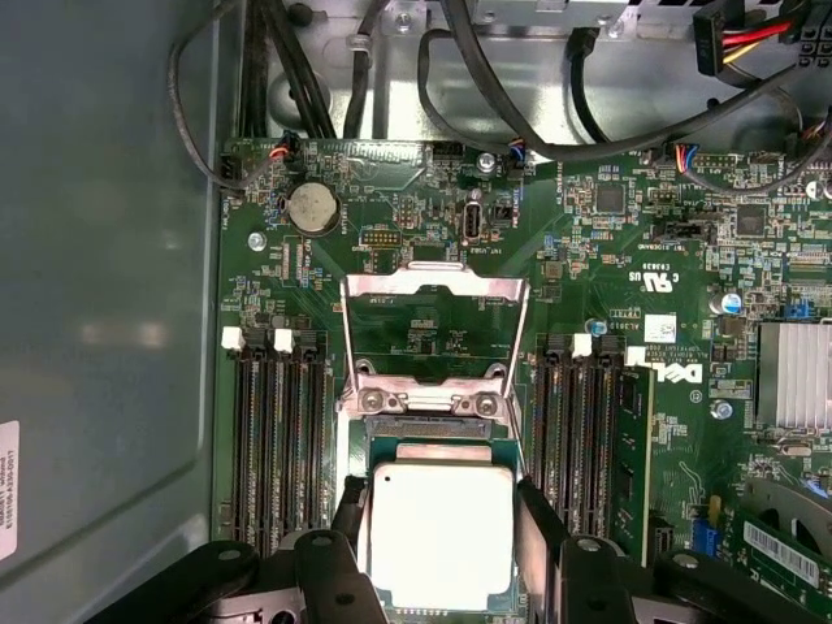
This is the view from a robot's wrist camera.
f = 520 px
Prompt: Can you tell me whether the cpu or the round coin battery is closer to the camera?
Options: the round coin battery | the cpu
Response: the cpu

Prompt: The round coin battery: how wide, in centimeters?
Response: 2.4 cm

